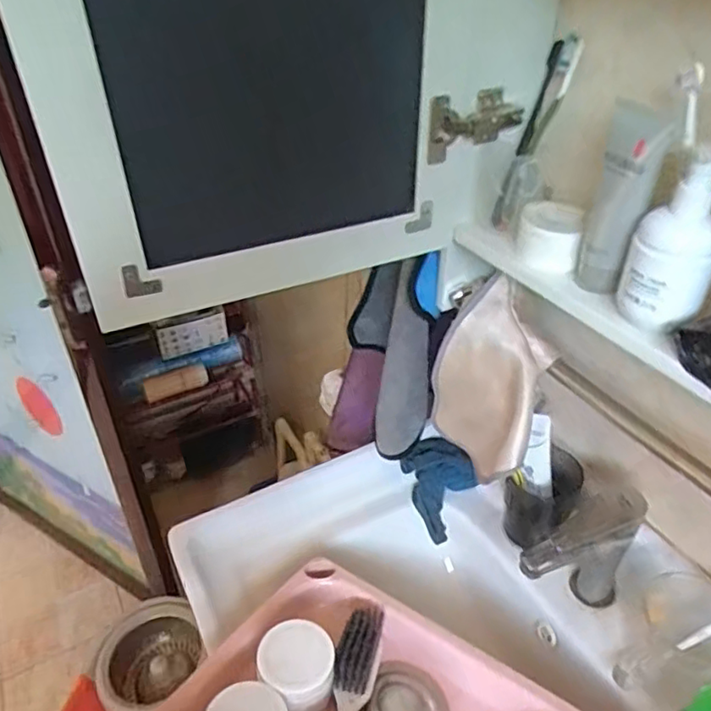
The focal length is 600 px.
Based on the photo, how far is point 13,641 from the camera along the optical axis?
1514 mm

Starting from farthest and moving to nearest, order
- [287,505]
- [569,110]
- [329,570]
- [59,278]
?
1. [59,278]
2. [287,505]
3. [329,570]
4. [569,110]

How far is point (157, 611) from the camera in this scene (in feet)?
4.30

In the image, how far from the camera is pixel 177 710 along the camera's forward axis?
0.53 m

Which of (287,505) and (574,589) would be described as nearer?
(574,589)

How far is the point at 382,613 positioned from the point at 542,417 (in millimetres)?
267

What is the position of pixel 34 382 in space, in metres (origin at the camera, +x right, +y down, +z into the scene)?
(-0.648, 0.054, 1.213)

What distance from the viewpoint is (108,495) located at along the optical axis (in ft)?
4.47

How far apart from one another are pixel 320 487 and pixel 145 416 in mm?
1212

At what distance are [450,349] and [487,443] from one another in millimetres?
109

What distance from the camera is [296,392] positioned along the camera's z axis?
2.04m

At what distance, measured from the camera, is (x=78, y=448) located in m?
1.32

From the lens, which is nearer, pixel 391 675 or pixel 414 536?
pixel 391 675

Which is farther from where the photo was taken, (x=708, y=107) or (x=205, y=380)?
(x=205, y=380)

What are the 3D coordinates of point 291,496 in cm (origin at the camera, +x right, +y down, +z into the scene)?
(-8.2, 18.1, 77.0)

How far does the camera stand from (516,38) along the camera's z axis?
0.55 metres

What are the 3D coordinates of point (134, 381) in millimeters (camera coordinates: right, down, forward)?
(-597, 70, 1620)

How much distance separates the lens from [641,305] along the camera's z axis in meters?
0.46

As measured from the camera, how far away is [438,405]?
2.260 feet

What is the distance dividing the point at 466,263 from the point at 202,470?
1.57m

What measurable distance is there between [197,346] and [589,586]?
115.3 cm

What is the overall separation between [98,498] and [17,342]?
1.390 ft

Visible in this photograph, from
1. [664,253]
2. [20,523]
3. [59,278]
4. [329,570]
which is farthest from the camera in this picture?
[20,523]
